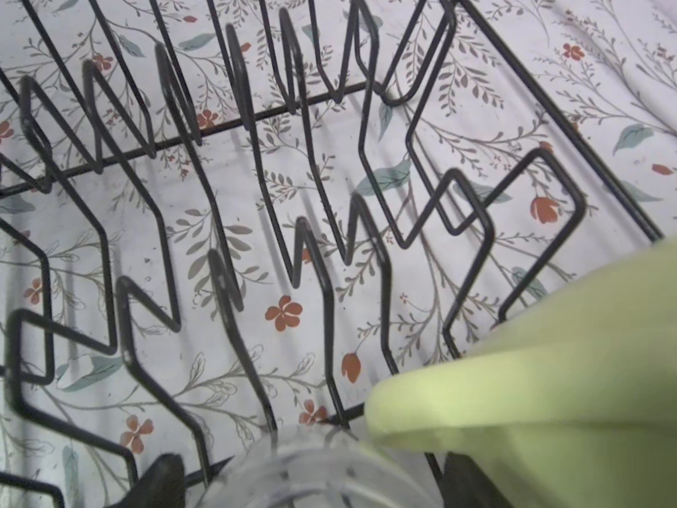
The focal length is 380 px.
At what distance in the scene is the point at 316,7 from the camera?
0.283m

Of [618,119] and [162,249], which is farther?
[618,119]

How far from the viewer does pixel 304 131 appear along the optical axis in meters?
0.234

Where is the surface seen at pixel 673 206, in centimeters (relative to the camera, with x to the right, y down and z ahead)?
(18.5, -2.4, 22.6)

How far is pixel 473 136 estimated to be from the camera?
0.240 meters

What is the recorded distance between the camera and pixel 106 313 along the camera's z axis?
0.590 ft

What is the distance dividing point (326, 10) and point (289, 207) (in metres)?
0.160

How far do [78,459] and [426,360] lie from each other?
157 mm

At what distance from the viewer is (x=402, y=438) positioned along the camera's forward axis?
0.330ft

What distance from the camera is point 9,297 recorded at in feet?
0.592

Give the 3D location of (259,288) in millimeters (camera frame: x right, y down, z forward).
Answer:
(-40, 16, 190)

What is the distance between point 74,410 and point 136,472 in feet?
0.129

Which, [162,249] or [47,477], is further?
[162,249]

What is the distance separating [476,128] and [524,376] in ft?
0.645

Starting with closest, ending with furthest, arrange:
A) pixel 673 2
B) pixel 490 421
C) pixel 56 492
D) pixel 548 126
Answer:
pixel 490 421, pixel 56 492, pixel 548 126, pixel 673 2

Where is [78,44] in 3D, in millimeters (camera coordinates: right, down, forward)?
(-180, -135, 256)

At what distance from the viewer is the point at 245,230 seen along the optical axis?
203 millimetres

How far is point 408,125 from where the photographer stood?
0.240 metres

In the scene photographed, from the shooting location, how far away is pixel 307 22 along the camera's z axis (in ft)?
0.905

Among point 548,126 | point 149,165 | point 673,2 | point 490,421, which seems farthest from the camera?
point 673,2

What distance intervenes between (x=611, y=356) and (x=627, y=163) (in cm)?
21.8

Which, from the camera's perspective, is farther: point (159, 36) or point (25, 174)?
point (159, 36)

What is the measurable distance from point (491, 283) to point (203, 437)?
0.500 feet
